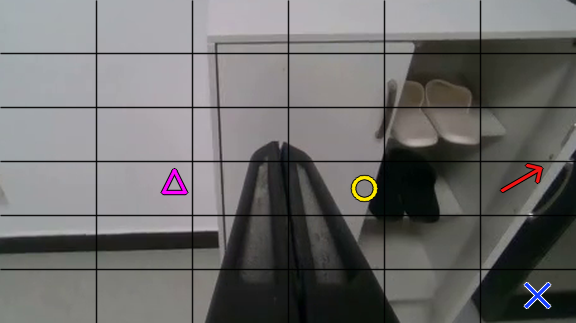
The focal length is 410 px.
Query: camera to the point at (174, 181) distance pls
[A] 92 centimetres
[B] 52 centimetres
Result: A
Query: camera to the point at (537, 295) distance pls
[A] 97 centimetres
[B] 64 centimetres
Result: A
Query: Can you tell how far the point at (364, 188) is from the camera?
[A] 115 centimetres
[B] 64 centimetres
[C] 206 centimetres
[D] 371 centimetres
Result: B
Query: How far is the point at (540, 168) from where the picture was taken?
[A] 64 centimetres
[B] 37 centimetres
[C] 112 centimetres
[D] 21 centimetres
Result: A
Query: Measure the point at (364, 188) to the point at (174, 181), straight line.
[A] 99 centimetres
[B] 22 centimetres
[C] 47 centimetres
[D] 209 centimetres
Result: C
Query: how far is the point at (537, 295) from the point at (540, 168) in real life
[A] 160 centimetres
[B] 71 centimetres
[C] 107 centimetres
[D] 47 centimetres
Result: D
